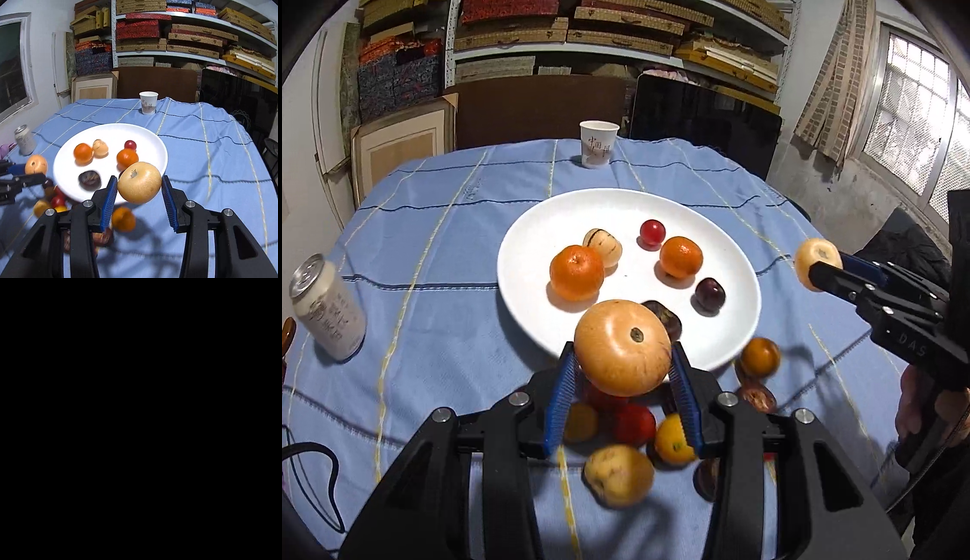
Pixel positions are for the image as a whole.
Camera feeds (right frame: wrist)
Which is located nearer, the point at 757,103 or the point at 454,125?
the point at 454,125

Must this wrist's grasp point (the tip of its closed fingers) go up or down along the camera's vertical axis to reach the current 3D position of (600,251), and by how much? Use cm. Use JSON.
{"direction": "up", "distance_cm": 6.4}

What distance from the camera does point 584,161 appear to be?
45.8 centimetres

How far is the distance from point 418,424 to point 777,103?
2.13 metres

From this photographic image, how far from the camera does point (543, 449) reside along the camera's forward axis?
6.1 centimetres

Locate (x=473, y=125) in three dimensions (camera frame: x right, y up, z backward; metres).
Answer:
(-0.696, 0.741, -0.939)

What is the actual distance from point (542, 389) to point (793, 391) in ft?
0.78

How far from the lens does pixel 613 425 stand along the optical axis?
0.16 meters

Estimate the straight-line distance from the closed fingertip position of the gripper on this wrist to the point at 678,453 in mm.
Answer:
77

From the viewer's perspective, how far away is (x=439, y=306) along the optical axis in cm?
21.0

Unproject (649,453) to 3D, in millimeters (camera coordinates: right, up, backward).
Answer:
(20, -119, -158)

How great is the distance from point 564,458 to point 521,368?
7.8 centimetres

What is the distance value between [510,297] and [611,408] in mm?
109

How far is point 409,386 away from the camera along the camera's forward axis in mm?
151

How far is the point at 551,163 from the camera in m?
0.46

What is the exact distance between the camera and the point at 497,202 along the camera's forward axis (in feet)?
1.12

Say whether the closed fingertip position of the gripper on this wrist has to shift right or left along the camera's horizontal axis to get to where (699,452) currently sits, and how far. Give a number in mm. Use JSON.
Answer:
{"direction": "right", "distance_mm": 23}

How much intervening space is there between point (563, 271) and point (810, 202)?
1710 millimetres

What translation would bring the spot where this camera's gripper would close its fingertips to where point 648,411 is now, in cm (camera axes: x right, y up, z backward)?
(1.8, -5.0, -3.1)

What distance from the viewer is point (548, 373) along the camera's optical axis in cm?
9.3

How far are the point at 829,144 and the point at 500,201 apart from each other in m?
1.57

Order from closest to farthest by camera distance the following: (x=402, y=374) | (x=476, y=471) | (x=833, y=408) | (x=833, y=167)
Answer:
1. (x=476, y=471)
2. (x=402, y=374)
3. (x=833, y=408)
4. (x=833, y=167)

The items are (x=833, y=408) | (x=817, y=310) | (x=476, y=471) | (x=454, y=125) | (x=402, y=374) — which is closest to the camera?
(x=476, y=471)

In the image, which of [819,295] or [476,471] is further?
[819,295]

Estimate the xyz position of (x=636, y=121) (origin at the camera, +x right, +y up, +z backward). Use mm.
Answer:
(71, 798, -1127)

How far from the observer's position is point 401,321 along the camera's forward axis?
0.19 meters
